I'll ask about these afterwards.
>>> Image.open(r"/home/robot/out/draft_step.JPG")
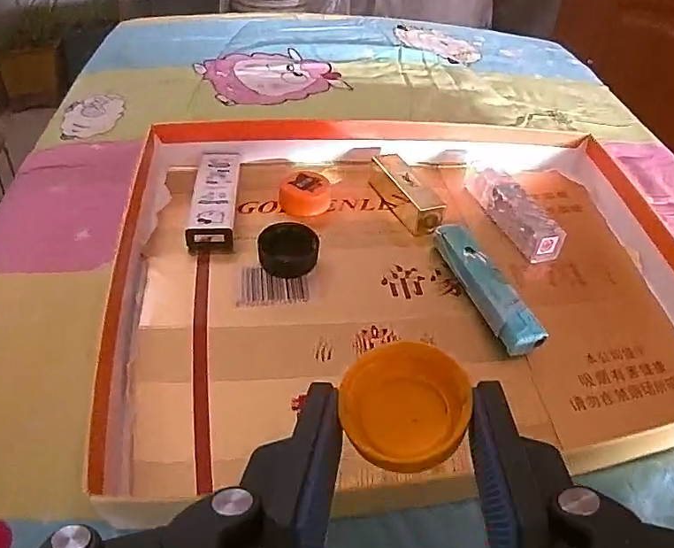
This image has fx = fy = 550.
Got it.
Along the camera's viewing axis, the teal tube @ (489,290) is 252 millimetres out.
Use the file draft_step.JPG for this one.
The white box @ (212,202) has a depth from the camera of 285 millimetres.
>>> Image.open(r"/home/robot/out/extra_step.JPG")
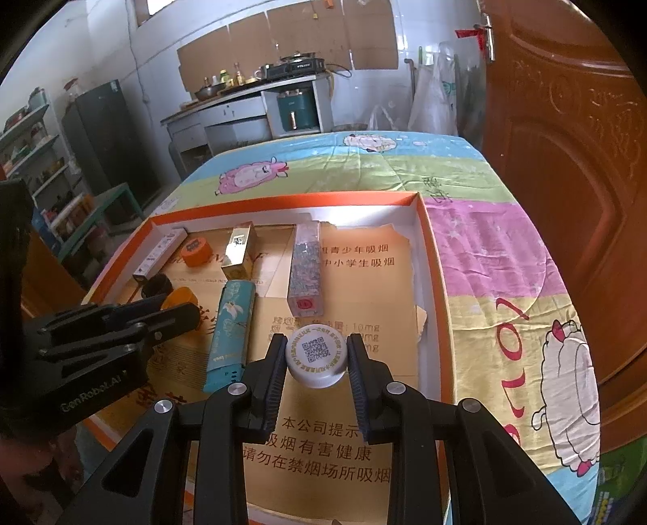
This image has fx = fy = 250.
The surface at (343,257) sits 187 millimetres from the camera.
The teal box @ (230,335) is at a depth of 141 millimetres.
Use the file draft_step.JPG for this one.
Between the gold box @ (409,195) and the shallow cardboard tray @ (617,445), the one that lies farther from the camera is the gold box.
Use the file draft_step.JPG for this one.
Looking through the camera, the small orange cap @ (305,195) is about 299 millimetres away.
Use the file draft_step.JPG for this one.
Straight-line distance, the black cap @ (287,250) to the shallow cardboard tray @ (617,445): 173 millimetres.
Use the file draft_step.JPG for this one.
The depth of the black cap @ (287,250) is 263 millimetres.
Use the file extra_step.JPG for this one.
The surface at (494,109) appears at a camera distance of 511 millimetres.
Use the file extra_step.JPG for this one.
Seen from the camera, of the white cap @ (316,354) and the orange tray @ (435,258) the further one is the orange tray.
